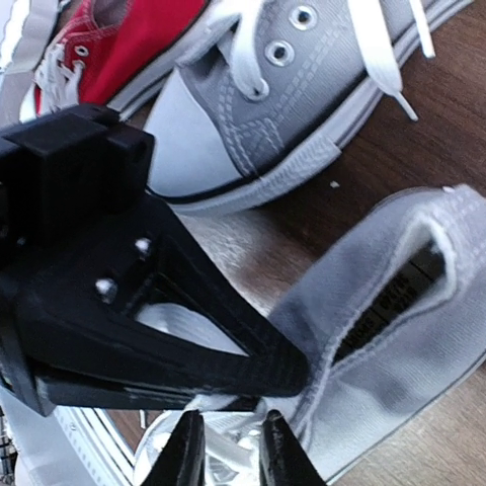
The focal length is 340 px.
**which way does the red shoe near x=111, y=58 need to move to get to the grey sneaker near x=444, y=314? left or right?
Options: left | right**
right

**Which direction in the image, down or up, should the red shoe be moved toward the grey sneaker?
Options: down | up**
down

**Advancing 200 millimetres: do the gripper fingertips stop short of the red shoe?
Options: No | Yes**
No

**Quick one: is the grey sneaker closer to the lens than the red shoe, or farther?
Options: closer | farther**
closer

